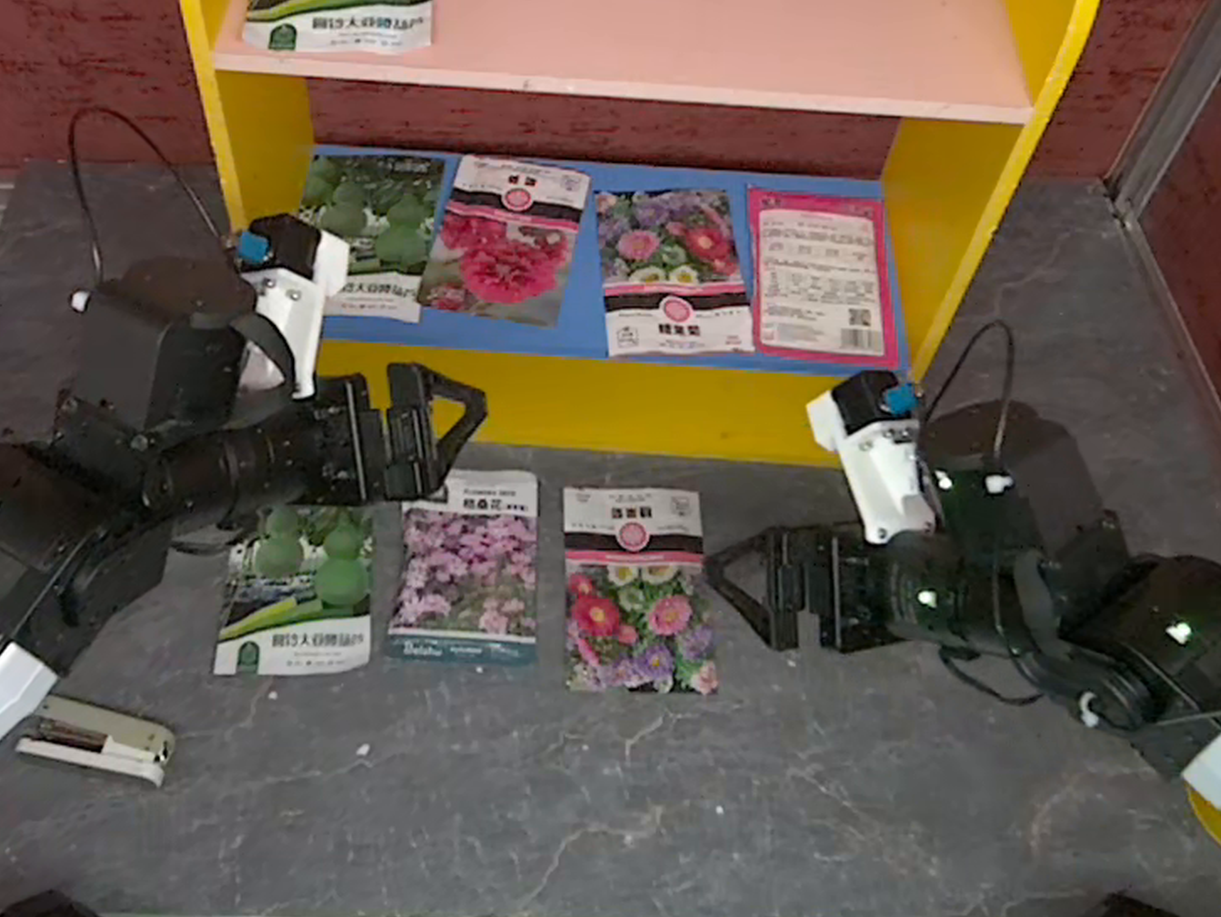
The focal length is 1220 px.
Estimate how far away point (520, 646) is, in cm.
91.9
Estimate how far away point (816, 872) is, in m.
0.824
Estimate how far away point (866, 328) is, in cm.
93.6
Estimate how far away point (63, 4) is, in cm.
111.0
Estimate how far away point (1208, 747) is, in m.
0.488
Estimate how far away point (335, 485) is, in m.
0.599
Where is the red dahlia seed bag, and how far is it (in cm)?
(505, 249), 98.5 cm
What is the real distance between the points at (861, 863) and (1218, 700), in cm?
41.1
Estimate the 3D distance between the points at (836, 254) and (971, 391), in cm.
21.9
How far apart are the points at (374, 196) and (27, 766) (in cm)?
49.7
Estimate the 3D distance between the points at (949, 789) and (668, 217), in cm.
47.3
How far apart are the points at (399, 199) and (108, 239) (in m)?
0.349
